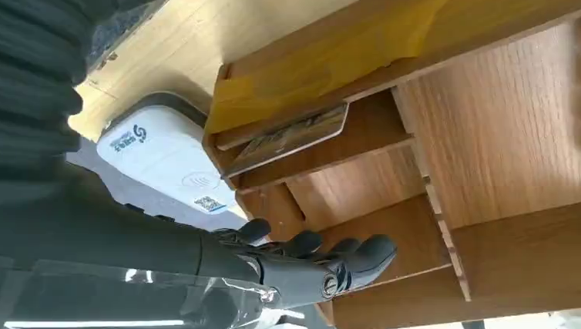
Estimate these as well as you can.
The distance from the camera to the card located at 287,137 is 14 cm.
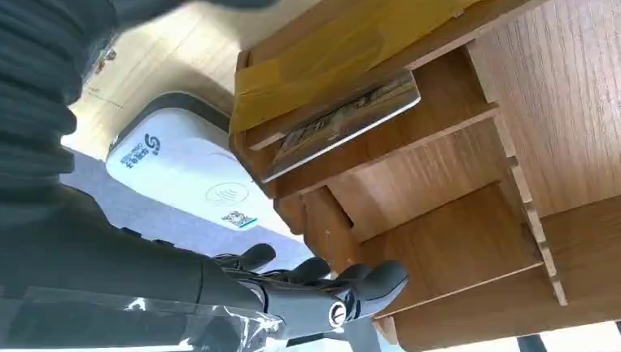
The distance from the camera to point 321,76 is 14 cm.
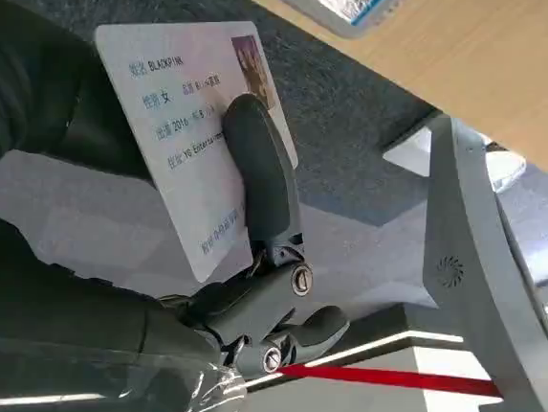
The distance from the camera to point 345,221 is 196 cm.
